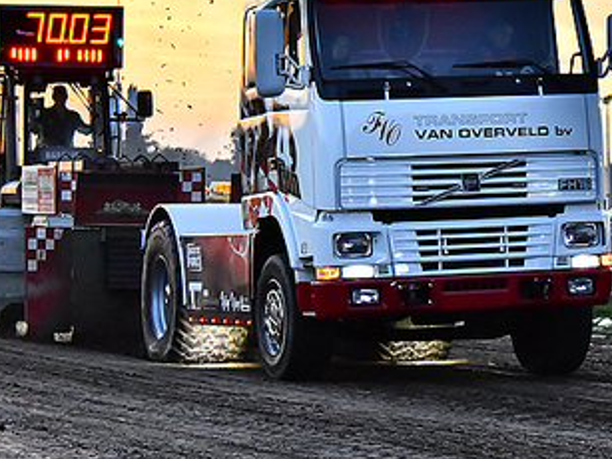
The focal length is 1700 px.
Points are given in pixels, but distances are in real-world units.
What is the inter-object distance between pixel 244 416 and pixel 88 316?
750 centimetres

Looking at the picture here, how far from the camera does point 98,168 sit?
60.4 ft

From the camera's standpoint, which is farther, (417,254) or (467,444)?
(417,254)

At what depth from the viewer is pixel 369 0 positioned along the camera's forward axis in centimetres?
1271

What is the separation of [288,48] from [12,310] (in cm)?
757

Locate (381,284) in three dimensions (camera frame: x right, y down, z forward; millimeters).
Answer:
(558, 404, 12504)

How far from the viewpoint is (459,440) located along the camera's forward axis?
31.4 ft

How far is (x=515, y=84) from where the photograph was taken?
12.6 meters

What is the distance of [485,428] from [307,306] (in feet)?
9.36

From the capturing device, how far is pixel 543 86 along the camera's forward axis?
12.6 meters

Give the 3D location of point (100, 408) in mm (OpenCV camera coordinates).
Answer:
(-1362, 1185, 11462)

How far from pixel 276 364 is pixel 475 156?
2.41 meters

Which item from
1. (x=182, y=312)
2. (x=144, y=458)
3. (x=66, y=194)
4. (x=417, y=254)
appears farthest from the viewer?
(x=66, y=194)

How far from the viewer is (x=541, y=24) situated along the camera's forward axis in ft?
41.9

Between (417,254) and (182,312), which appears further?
(182,312)

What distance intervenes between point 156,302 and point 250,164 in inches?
110

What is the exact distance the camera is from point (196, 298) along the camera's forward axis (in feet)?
49.6

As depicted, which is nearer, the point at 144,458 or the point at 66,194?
the point at 144,458

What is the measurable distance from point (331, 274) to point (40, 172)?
722 centimetres

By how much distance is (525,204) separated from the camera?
12.6 m

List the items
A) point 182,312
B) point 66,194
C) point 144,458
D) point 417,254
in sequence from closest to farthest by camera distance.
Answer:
point 144,458 → point 417,254 → point 182,312 → point 66,194

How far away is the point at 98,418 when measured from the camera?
10.9 meters

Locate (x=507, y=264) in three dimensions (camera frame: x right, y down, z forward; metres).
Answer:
(1.50, 0.26, 12.64)
